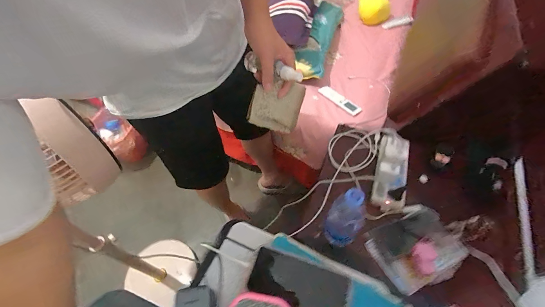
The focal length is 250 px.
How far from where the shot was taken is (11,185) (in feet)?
0.747

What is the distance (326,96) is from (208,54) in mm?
645

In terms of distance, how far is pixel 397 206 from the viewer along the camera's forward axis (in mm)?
590

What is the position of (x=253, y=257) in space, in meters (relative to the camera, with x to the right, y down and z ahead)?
(-0.034, 0.185, 0.443)

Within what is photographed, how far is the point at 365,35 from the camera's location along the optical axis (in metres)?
1.261

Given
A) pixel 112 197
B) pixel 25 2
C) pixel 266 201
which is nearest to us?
pixel 25 2

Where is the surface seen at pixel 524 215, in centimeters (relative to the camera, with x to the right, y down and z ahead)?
(54.9, 13.6, 54.4)

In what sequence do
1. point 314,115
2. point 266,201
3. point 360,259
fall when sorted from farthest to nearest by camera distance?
point 266,201 → point 314,115 → point 360,259

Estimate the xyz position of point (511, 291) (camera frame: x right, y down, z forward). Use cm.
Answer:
(41.4, 23.9, 43.3)

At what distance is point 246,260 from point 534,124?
2.308 ft

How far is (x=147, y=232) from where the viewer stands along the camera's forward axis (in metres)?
1.157

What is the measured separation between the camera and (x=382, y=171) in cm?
60.9

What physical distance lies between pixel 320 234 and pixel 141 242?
0.880 metres

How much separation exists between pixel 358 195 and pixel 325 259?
126 millimetres

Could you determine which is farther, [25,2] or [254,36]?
[254,36]

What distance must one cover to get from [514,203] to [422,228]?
21.0cm

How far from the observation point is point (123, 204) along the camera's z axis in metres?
1.150

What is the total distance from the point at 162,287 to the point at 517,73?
133.8cm

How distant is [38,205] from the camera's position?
9.68 inches

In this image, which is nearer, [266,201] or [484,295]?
[484,295]

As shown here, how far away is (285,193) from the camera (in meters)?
1.095

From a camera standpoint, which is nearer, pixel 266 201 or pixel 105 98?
pixel 105 98

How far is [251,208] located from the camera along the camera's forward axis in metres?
1.359
